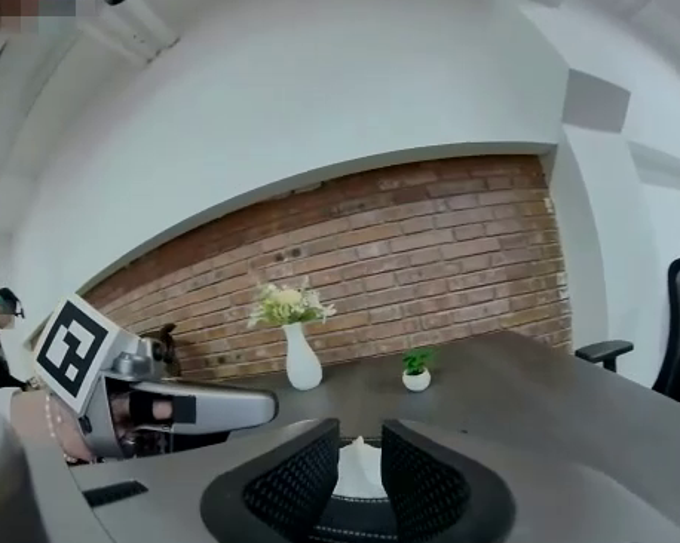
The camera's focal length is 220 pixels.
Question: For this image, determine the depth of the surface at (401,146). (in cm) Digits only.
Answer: 68.6

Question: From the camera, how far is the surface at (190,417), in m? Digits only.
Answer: 0.120

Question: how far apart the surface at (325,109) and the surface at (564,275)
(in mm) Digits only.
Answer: 1120

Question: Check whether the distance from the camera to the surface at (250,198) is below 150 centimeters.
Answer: Yes.

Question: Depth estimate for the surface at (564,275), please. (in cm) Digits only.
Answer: 66.9

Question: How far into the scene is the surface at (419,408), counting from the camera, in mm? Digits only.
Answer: 377

